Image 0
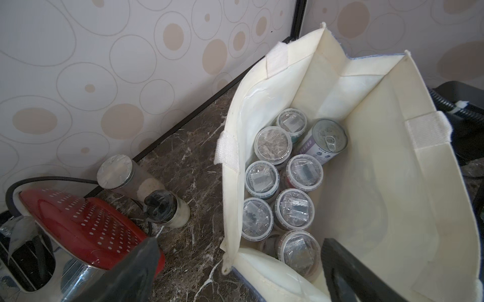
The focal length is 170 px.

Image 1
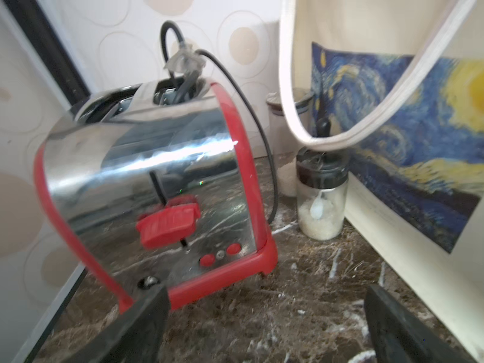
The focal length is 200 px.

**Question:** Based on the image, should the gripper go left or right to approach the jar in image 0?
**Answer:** Left

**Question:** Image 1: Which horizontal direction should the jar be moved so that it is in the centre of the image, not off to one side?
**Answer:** Left

